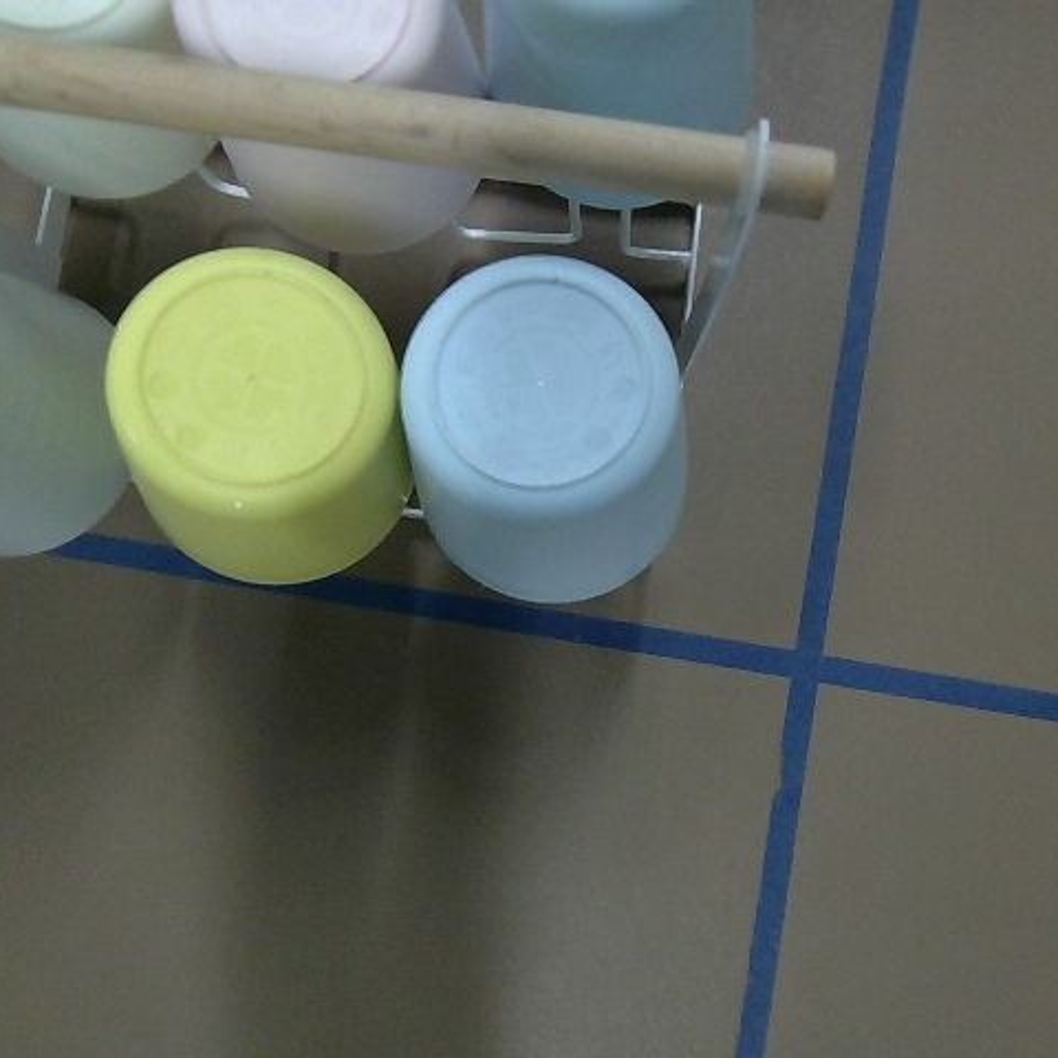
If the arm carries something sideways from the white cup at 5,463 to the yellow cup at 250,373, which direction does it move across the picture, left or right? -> right
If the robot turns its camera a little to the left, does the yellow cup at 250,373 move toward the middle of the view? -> yes
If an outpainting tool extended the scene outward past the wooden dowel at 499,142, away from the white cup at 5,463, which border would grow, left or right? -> right
